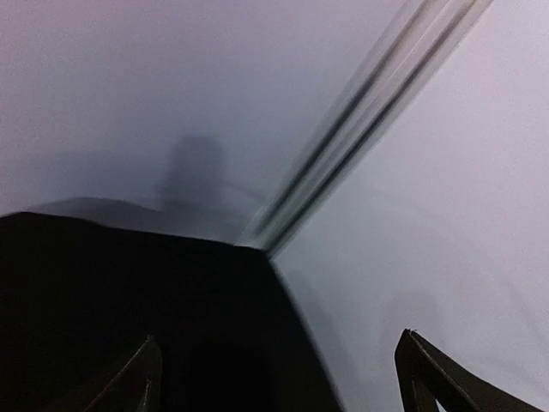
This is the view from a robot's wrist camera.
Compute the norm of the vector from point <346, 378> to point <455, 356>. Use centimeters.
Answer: 11.5 centimeters
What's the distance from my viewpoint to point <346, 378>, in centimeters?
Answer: 22.8 centimeters
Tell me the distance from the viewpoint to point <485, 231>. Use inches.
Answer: 5.5 inches
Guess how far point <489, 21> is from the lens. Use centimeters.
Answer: 12.6 centimeters
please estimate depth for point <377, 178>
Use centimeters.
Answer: 21.8 centimeters
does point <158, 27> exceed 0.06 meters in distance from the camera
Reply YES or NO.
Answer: YES
